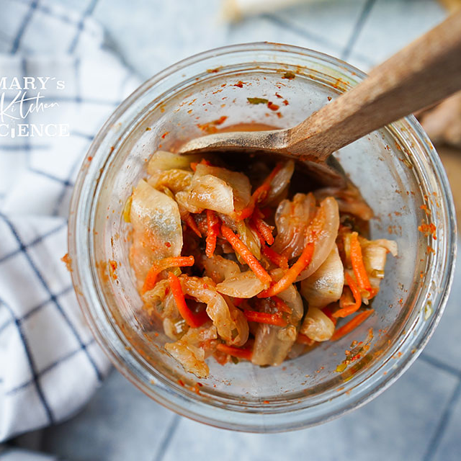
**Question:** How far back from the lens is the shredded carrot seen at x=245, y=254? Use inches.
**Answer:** 7.8 in

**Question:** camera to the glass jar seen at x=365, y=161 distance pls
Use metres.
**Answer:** 0.221 m

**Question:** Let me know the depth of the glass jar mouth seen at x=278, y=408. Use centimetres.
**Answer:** 20.6 cm

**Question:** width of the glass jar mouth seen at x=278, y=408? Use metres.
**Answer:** 0.112 m

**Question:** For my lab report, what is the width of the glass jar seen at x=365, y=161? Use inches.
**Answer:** 4.4 in

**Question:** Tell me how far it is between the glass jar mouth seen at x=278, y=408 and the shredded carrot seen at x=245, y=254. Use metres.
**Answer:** 0.047 m

